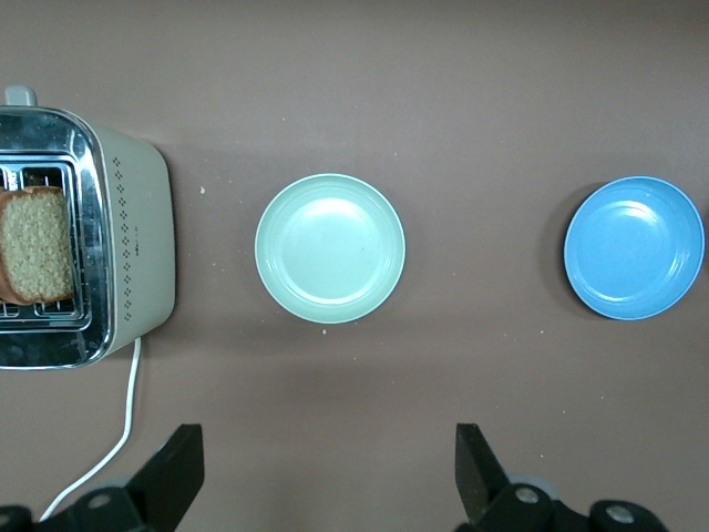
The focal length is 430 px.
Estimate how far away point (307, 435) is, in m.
0.624
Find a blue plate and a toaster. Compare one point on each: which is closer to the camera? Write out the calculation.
Blue plate: at (634, 249), depth ≈ 60.4 cm
Toaster: at (112, 176), depth ≈ 41.8 cm
Comparison: 41.8 < 60.4
Closer to the camera: toaster
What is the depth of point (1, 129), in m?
0.384
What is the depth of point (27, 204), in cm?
37.8
